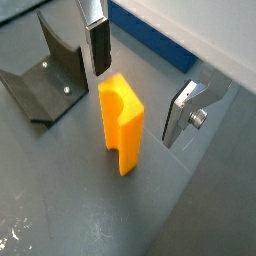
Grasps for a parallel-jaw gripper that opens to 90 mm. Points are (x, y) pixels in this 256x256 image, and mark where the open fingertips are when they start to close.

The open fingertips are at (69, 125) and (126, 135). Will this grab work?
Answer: No

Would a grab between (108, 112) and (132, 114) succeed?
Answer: No

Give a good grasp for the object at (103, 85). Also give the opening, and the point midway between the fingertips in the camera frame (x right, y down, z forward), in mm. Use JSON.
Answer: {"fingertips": [[99, 131], [146, 105]], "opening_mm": 62, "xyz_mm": [-1, -9, 186]}

